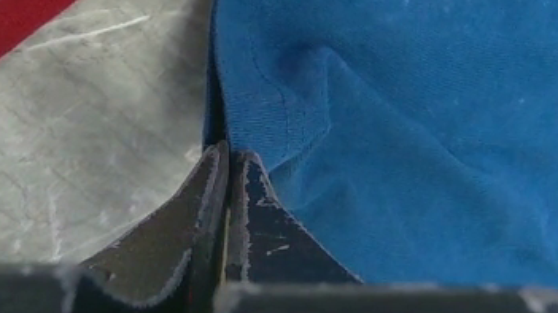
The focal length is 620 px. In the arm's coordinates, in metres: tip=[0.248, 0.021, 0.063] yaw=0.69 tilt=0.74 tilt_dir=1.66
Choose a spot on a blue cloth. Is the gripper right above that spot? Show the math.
Blue cloth: pixel (493, 18)
Going straight down, the gripper lands at: (162, 101)
Gap right in the picture ≈ 0.133 m
Gap up in the picture ≈ 0.018 m
Picture right, in the arm's axes = (cos(yaw), sin(yaw)) = (cos(0.69), sin(0.69)) = (0.771, 0.637)
Picture up, in the arm's axes = (-sin(yaw), cos(yaw)) = (-0.637, 0.771)
Move = gap right × picture right + gap up × picture up = 0.133 × (0.771, 0.637) + 0.018 × (-0.637, 0.771) = (0.091, 0.099) m
Goal = tip + move = (0.248, 0.021) + (0.091, 0.099) = (0.339, 0.120) m
Length of the move = √(0.091² + 0.099²) = 0.134 m
Lined up (within 0.02 m)? 0.134 ≥ 0.02, so no
